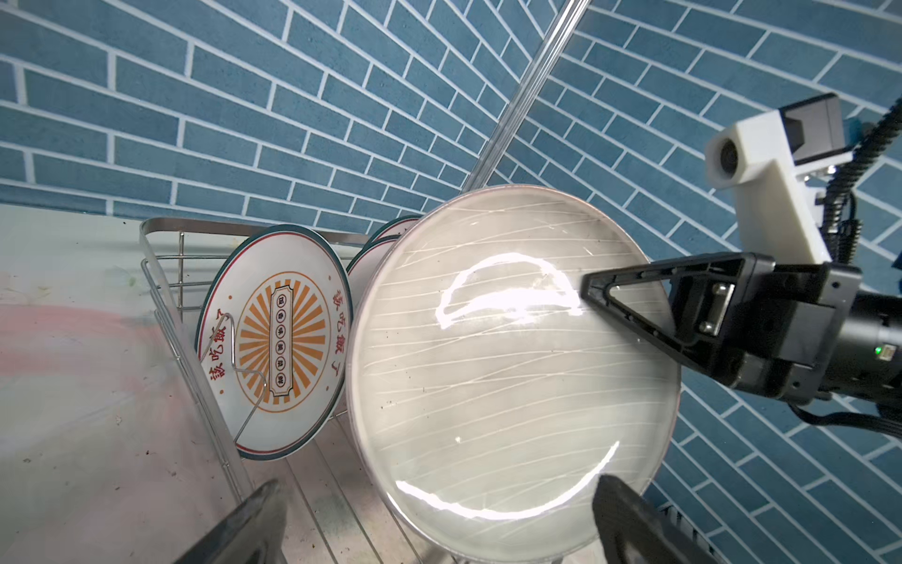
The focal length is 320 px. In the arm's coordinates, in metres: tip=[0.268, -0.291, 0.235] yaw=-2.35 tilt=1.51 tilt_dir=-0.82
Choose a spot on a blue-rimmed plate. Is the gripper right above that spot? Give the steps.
Blue-rimmed plate: pixel (280, 283)
Spot straight below the gripper: below the image
Offset right in the image ≈ -0.101 m
Offset up in the image ≈ 0.199 m
Image right, in the arm's axes = (cos(yaw), sin(yaw)) = (cos(-2.35), sin(-2.35)) = (-0.703, -0.711)
Image up, in the arm's axes = (-sin(yaw), cos(yaw)) = (0.711, -0.703)
Move = offset right · image right + offset up · image up = -0.101 · (-0.703, -0.711) + 0.199 · (0.711, -0.703) = (0.212, -0.068) m
Target = tip + move = (0.268, -0.291) + (0.212, -0.068) = (0.480, -0.359) m
Length of the move = √(0.212² + (-0.068)²) = 0.223 m
Lined up (within 0.02 m)? 0.223 ≥ 0.02, so no
